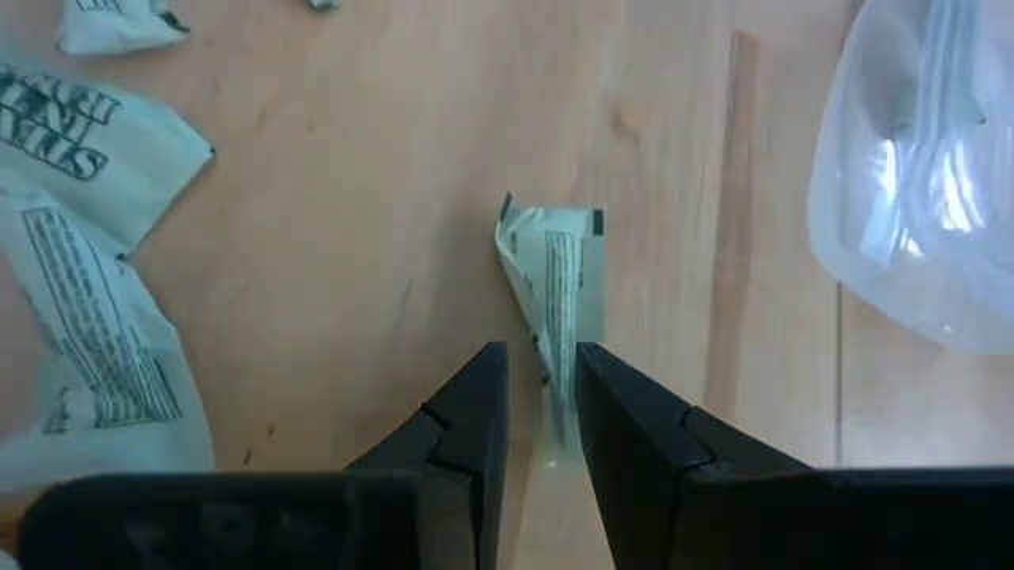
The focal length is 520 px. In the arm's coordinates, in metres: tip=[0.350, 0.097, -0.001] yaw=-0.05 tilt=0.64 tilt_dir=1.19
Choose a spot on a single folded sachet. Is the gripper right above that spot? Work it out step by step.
Single folded sachet: pixel (553, 277)
Where the gripper would land: (543, 374)
Gap right in the picture ~ 0.002 m
Gap up in the picture ~ 0.021 m
Picture right, in the arm's axes = (cos(yaw), sin(yaw)) = (cos(-0.05), sin(-0.05)) = (0.999, -0.050)
Picture up, in the arm's axes = (-sin(yaw), cos(yaw)) = (0.050, 0.999)
Move = gap right * picture right + gap up * picture up = 0.002 * (0.999, -0.050) + 0.021 * (0.050, 0.999) = (0.003, 0.021) m
Target = tip + move = (0.350, 0.097) + (0.003, 0.021) = (0.353, 0.118) m
Distance to move = sqrt(0.003**2 + 0.021**2) = 0.021 m
Lined up (within 0.02 m)? 0.021 >= 0.02, so no
